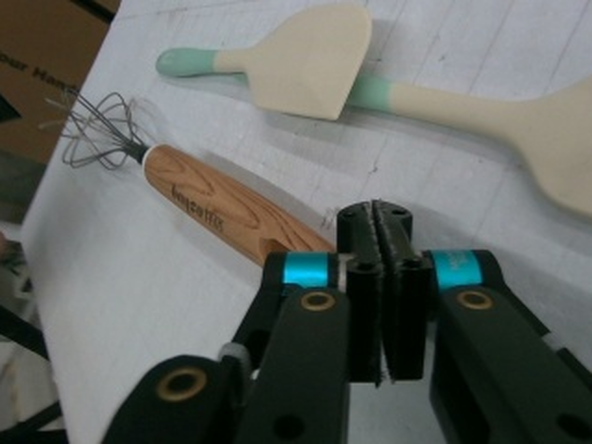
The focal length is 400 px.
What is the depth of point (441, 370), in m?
0.068
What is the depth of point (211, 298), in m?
0.158
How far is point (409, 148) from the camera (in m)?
0.115
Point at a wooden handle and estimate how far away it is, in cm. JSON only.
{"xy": [226, 208], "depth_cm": 13.4}
